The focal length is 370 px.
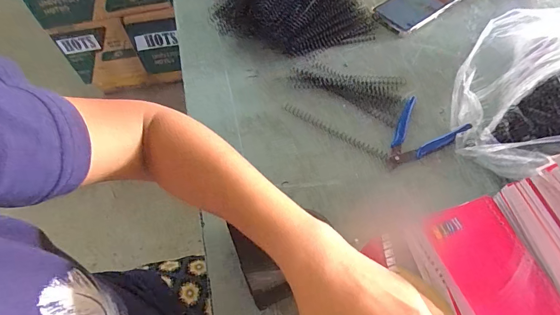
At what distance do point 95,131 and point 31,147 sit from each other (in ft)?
0.166

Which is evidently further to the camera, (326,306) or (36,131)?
(36,131)

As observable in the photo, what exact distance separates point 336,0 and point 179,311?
0.535m

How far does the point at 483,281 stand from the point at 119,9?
1.471m

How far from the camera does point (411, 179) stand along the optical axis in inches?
17.70

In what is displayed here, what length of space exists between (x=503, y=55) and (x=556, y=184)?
0.292 meters

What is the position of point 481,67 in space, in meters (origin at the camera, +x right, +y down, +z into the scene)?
(0.293, -0.131, 0.532)

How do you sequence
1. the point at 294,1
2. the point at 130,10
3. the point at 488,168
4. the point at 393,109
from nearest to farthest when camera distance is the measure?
1. the point at 488,168
2. the point at 393,109
3. the point at 294,1
4. the point at 130,10

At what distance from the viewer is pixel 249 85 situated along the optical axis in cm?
55.6

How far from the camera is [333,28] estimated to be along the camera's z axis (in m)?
0.588

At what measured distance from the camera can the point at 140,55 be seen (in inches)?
61.12

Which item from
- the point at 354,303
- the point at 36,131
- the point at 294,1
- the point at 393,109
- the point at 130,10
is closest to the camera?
the point at 354,303

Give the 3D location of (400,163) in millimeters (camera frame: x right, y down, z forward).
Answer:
(153, 7, 464)

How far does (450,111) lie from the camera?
502 millimetres

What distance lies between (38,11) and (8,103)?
1475 millimetres

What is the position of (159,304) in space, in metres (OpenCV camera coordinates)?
(-0.167, 0.203, 0.506)

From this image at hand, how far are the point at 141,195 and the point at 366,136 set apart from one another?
1176 mm

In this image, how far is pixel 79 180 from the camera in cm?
28.2

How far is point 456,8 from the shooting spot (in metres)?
0.621

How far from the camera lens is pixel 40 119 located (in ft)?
0.837

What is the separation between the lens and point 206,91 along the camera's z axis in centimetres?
56.7

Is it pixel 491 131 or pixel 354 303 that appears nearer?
pixel 354 303

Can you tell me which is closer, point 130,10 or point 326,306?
point 326,306
